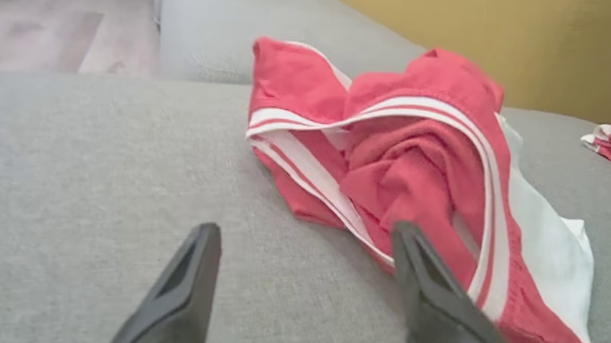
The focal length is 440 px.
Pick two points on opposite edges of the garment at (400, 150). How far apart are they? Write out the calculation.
Physical size ≈ 23.8 cm
Endpoints: (255, 55), (592, 276)
Apparent size = √((592 − 255)² + (276 − 55)²) = 403 px
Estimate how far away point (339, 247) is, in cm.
24.0
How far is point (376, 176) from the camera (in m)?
0.225
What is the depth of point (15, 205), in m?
0.220
